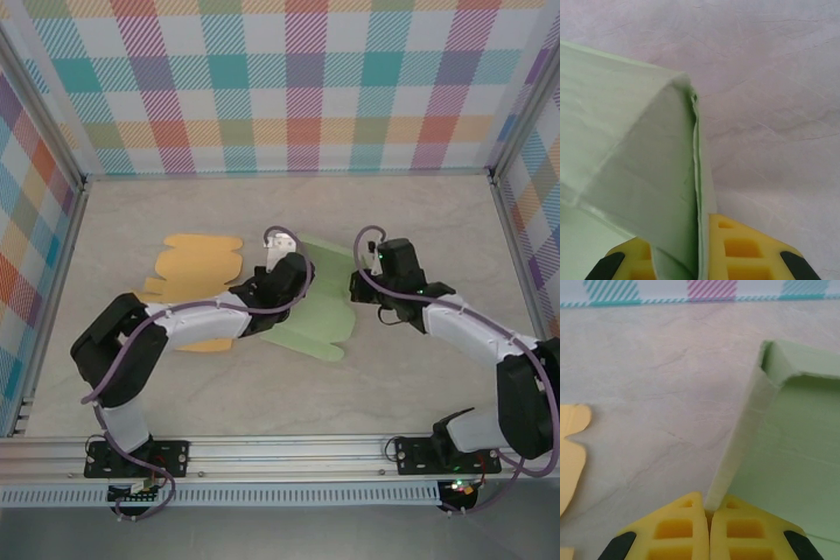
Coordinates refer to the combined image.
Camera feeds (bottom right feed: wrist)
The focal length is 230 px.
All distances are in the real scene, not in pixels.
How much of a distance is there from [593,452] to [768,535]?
0.707 ft

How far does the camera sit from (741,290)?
16.29 inches

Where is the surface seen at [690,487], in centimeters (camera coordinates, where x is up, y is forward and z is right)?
(-6.3, 21.4, -0.9)

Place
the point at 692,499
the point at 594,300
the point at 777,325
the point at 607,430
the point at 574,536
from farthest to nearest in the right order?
1. the point at 594,300
2. the point at 777,325
3. the point at 607,430
4. the point at 574,536
5. the point at 692,499

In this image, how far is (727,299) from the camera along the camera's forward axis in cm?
42.4

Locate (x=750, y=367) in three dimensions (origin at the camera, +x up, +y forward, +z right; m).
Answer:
(0.070, 0.304, 0.067)

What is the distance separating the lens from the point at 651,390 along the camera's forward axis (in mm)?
282

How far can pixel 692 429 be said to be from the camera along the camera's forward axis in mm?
250

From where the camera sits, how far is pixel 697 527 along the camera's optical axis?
0.066m

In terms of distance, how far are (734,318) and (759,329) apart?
0.046 meters

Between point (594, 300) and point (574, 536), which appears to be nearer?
point (574, 536)

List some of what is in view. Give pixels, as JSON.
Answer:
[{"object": "pale green paper box", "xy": [815, 455]}]

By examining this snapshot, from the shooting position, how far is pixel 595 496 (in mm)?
210

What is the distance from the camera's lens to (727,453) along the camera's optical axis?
64 mm

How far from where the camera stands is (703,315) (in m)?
0.372

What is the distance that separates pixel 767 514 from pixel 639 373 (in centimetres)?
26.3

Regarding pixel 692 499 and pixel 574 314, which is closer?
pixel 692 499

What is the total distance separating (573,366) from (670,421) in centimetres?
16.2
